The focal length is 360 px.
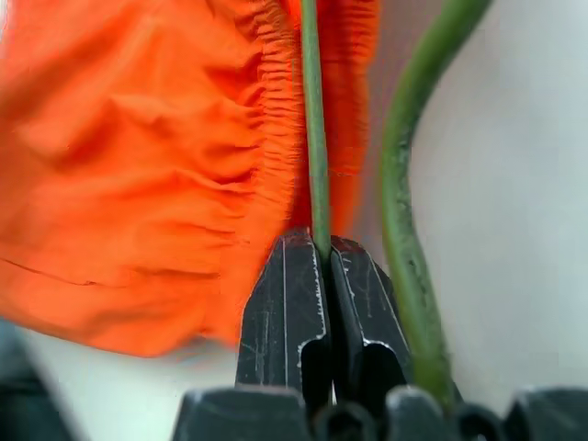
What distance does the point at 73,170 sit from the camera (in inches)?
6.82

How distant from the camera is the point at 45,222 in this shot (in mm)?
173

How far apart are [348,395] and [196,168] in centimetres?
10.0

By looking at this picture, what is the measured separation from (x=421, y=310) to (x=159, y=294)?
0.112 metres

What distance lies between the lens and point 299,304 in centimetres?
6.3

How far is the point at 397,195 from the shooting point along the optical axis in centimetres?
7.6

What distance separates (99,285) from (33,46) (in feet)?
0.398

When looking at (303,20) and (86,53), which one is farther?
(86,53)

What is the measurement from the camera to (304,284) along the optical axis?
66mm

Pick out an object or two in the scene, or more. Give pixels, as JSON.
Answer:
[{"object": "hanger wire", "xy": [313, 118]}]

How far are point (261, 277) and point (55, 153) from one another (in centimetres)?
15.5

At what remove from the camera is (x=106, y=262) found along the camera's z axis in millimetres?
152

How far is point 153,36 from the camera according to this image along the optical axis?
142 millimetres

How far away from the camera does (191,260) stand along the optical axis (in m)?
0.132

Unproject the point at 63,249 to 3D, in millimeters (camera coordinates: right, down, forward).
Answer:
(-104, 14, 165)

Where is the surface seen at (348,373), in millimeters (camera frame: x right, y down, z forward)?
(10, 26, 61)

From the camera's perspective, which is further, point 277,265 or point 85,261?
point 85,261
